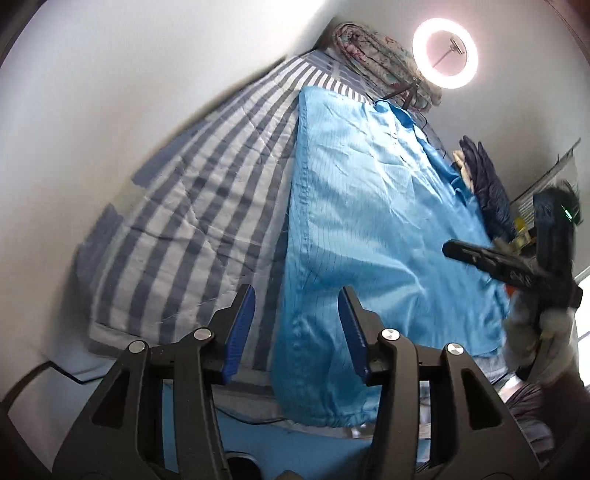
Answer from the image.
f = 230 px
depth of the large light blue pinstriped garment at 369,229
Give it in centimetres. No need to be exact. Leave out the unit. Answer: 25
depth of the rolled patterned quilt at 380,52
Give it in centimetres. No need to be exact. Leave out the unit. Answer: 86
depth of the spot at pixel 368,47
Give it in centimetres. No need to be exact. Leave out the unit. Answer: 85
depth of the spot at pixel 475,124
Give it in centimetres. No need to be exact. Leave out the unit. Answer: 135
